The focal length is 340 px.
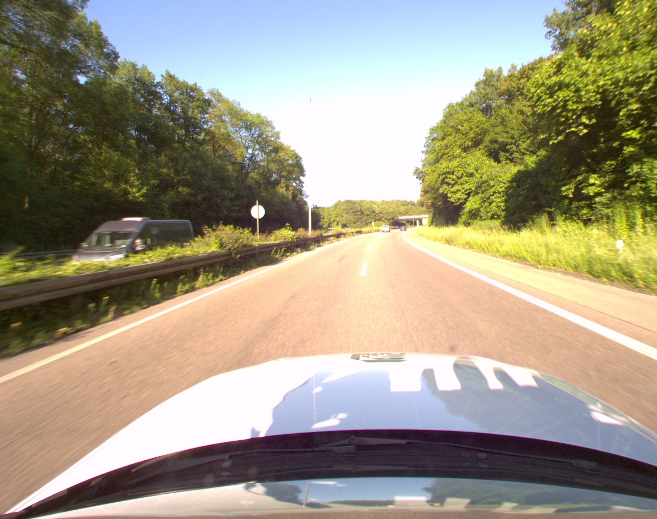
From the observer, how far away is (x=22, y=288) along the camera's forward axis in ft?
17.7

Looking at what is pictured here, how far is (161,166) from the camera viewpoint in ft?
131

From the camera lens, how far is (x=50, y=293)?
19.1 feet

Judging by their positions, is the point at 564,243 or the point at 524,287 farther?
the point at 564,243

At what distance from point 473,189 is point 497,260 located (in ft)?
68.7

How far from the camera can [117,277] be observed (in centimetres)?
726

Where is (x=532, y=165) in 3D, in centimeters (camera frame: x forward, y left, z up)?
(2142, -1437, 648)

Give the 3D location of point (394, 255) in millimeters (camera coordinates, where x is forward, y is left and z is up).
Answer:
(17755, -3591, 204)

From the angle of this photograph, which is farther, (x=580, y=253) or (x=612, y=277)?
(x=580, y=253)

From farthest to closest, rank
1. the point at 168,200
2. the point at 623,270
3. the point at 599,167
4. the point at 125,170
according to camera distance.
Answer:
1. the point at 168,200
2. the point at 125,170
3. the point at 599,167
4. the point at 623,270

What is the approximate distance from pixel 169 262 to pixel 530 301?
27.1 feet

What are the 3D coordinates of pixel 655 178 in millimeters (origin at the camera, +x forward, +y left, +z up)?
(10351, -11705, 2813)

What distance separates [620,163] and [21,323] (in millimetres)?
18836

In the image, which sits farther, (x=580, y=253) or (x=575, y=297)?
(x=580, y=253)

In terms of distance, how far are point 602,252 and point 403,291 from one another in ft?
20.0

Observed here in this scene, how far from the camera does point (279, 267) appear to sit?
1346 cm

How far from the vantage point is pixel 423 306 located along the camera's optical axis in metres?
6.42

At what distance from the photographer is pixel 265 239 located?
19.2 metres

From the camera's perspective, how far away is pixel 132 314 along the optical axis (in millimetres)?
6763

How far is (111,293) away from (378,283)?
586cm

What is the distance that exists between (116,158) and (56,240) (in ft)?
32.0

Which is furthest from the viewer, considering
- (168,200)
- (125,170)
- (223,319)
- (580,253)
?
(168,200)

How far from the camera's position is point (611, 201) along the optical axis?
12870 mm
